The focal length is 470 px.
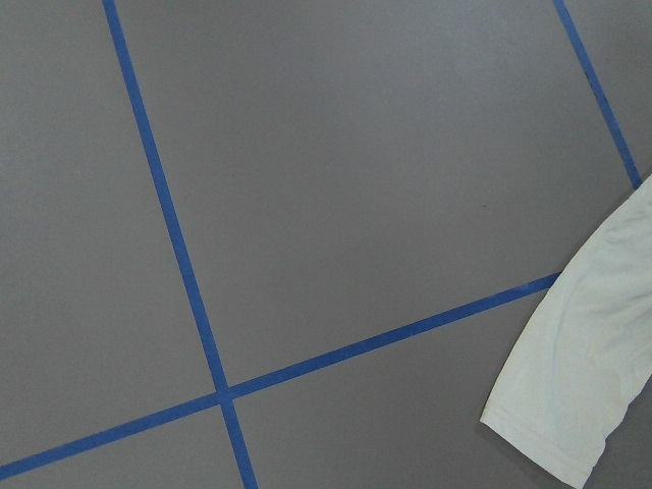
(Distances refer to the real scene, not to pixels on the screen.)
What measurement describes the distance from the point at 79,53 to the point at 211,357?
0.286 m

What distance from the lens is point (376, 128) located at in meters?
0.417

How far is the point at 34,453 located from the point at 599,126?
547 millimetres

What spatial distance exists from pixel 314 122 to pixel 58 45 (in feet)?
0.761

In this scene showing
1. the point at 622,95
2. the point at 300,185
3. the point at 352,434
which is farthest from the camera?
the point at 622,95

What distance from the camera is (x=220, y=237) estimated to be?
39.3 centimetres

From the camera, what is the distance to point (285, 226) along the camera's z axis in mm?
398

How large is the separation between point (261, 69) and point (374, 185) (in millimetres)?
144

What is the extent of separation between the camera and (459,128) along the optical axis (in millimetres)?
421

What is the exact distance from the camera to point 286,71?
0.419m

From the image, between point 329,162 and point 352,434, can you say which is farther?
point 329,162

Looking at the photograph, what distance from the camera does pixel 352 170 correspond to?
0.409 metres

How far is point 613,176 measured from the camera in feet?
1.390

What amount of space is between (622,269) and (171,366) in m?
0.386

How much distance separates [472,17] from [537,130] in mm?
122

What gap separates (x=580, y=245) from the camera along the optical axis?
41.2 cm

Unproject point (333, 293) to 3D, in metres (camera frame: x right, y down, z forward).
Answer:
(0.006, 0.039, 0.392)

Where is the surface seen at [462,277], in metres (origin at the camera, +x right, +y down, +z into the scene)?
(0.114, 0.026, 0.401)

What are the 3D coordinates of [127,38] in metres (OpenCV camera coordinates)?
(-0.174, -0.184, 0.415)

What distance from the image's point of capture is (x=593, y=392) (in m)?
0.387

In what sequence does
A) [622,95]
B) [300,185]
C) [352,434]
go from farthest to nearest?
[622,95], [300,185], [352,434]

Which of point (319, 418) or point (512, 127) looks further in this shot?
point (512, 127)

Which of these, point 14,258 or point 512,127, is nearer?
point 14,258
